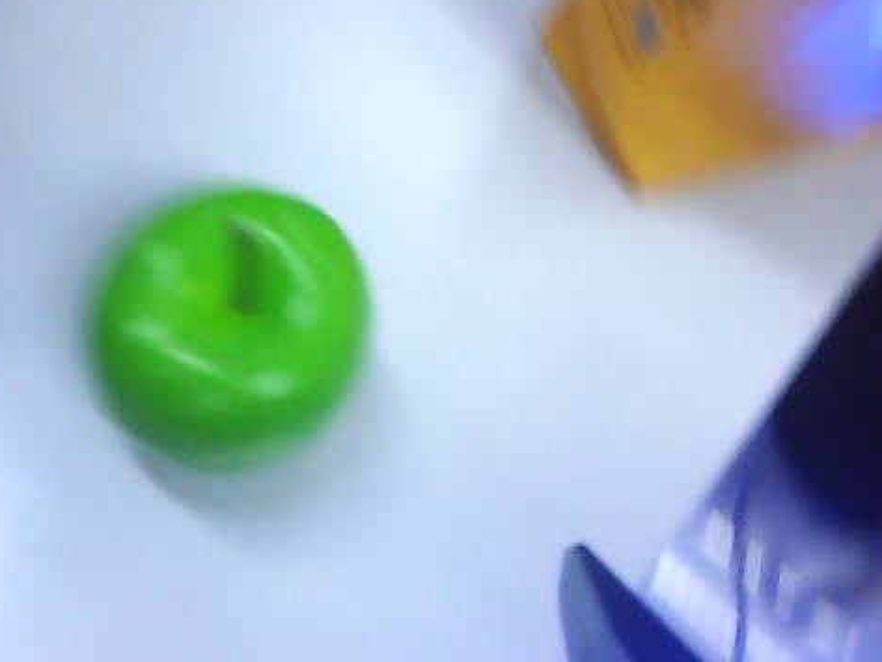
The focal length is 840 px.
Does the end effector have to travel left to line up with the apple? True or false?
true
